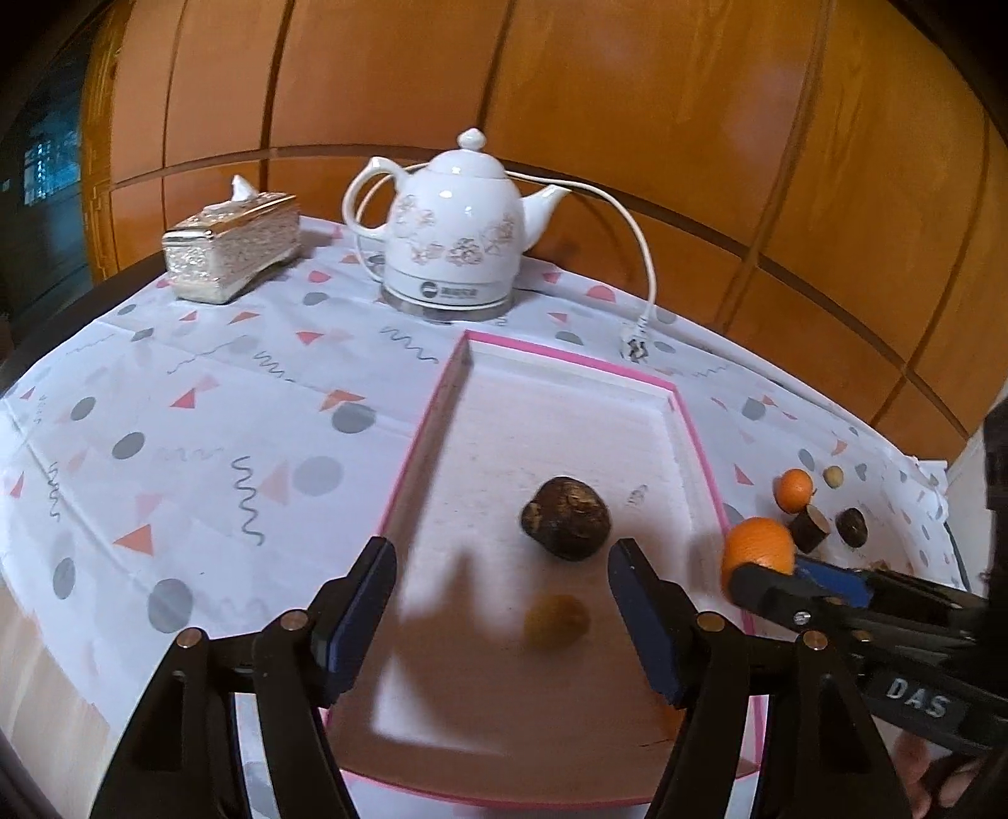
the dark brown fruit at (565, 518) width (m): 0.045
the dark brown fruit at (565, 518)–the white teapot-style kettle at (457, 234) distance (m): 0.271
